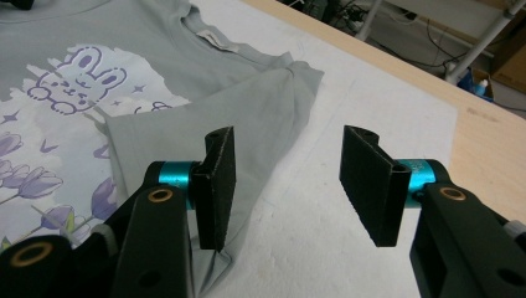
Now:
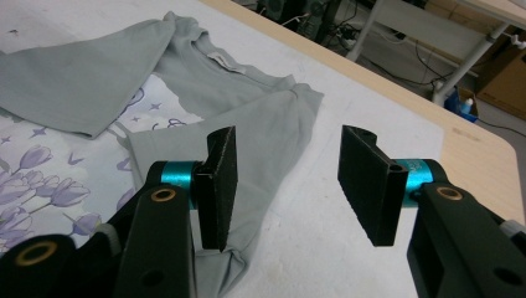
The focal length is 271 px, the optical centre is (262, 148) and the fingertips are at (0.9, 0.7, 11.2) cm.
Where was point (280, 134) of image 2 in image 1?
[274, 116]
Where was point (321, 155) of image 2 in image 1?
[321, 138]
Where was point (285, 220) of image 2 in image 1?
[279, 210]
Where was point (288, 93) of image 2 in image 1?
[283, 71]
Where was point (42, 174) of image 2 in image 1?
[11, 163]
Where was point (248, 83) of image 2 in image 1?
[241, 62]
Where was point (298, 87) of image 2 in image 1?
[295, 65]
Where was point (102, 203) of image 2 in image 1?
[75, 193]
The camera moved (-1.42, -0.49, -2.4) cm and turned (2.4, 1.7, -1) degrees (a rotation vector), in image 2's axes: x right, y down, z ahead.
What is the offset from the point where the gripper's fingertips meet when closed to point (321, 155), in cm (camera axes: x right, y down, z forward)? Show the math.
Same point in image 1: (321, 138)
Lens distortion: small
Corrected for the turn = (321, 138) rotated by (-2.4, -1.7, 1) degrees = (313, 150)
Disparity in x = 313 − 321 = -8 px, too small to triangulate
Depth ≈ 29.1 cm
Right of the camera = (x − centre x) × depth ÷ focal length = (321 − 262) × 29.1 ÷ 271 = 6.3 cm
Down from the camera = (y − centre y) × depth ÷ focal length = (155 − 148) × 29.1 ÷ 271 = 0.8 cm
Offset = (right, down, depth) − fingertips = (6.3, 0.8, 29.1) − (0.9, 0.7, 11.2) = (5.4, 0.1, 17.9) cm
Would closing now pinch that exact spot? no
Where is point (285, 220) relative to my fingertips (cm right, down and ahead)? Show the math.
Same point in image 1: (279, 210)
Lens distortion: small
Corrected for the turn = (279, 210) rotated by (-2.4, -1.7, 1) degrees = (270, 222)
Disparity in x = 270 − 285 = -15 px
Pixels from centre = 270 − 262 = 8 px
Depth = (focal length × move right − pixels from centre × move ahead) ÷ disparity = (271 × (-1.42) − 8 × (-2.4)) ÷ (-15) = (-384.82 − (-19.2)) ÷ (-15) = -365.62 ÷ (-15) = 24.4 cm
Right of the camera = (x − centre x) × depth ÷ focal length = (285 − 262) × 24.4 ÷ 271 = 2.1 cm
Down from the camera = (y − centre y) × depth ÷ focal length = (220 − 148) × 24.4 ÷ 271 = 6.5 cm
Offset = (right, down, depth) − fingertips = (2.1, 6.5, 24.4) − (0.9, 0.7, 11.2) = (1.2, 5.8, 13.2) cm
Would closing now pinch that exact spot? no
